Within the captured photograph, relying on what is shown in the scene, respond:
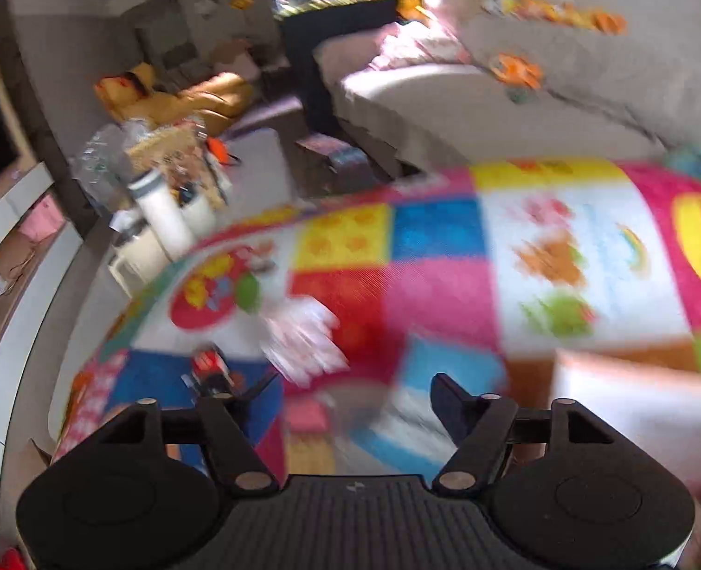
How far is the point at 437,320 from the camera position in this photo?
0.280 meters

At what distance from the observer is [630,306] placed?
23.3cm

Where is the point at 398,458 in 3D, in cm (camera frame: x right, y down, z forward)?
(2.7, 9.9, 17.9)

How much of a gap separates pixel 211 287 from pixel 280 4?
2117mm

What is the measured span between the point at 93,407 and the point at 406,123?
104.6 centimetres

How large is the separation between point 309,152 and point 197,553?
1.539m

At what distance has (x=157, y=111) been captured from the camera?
1.660 meters

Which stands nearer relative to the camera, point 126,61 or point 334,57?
point 334,57

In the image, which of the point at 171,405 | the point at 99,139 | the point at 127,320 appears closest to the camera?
the point at 171,405

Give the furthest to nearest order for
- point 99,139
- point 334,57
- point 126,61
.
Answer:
point 126,61 > point 334,57 > point 99,139

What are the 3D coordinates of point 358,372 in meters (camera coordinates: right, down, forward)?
(0.007, 0.069, 0.269)

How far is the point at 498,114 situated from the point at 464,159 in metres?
0.294

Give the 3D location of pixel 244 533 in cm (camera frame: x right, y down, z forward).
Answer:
(-1.7, 3.8, 4.1)

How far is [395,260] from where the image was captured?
1.047 ft

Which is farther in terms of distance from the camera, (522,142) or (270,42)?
(270,42)

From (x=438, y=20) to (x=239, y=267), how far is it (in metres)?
1.790

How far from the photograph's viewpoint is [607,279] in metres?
0.251

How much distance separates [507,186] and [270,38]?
457.4cm

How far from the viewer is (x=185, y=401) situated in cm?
27.7

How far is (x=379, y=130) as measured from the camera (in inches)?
48.37

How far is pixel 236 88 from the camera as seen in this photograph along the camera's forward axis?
189.7cm

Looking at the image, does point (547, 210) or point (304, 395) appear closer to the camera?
point (304, 395)

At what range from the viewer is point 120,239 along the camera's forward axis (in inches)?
21.61
